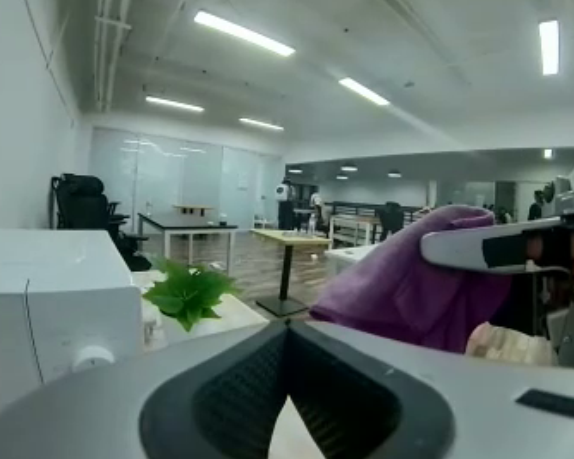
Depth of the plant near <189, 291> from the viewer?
Seen from the camera, the plant near <189, 291> lies at a depth of 48.8 centimetres.
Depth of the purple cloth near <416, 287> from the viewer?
Seen from the camera, the purple cloth near <416, 287> lies at a depth of 18.4 centimetres.
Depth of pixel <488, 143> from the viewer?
Seen from the camera, pixel <488, 143> lies at a depth of 389.7 centimetres.
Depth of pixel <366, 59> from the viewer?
Seen from the camera, pixel <366, 59> lies at a depth of 357.6 centimetres.
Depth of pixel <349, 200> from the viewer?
Seen from the camera, pixel <349, 200> lies at a depth of 571.1 centimetres.
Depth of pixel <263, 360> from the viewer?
Seen from the camera, pixel <263, 360> lies at a depth of 9.3 centimetres.
